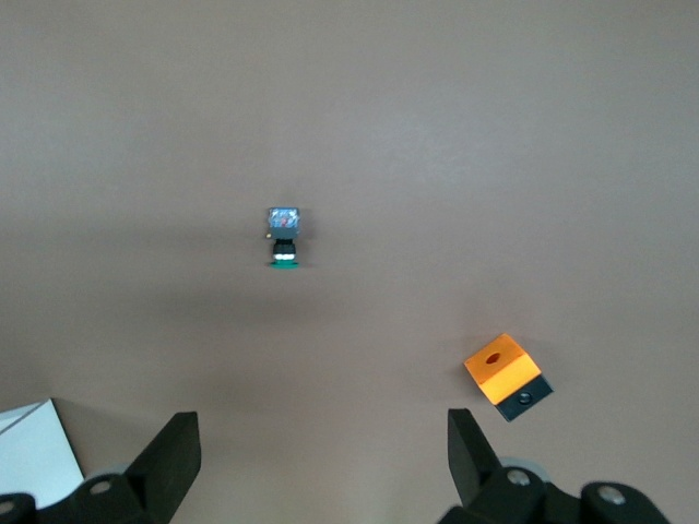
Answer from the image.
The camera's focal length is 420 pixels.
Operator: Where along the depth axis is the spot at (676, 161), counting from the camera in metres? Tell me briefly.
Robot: I'd say 0.538 meters.
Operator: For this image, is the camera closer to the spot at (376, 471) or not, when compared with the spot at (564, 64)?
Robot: No.
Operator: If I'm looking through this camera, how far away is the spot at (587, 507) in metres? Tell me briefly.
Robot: Roughly 0.096 meters from the viewpoint.
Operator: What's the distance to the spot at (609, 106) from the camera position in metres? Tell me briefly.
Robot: The camera is 0.525 meters from the spot at (609, 106).
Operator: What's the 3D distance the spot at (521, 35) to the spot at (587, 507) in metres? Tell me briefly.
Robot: The distance is about 0.553 meters.
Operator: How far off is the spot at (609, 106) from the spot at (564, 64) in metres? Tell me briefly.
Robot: They're about 0.079 meters apart.
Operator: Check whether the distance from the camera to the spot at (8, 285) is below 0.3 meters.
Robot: No.
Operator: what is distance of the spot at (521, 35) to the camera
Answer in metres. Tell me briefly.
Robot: The camera is 0.510 meters from the spot at (521, 35).
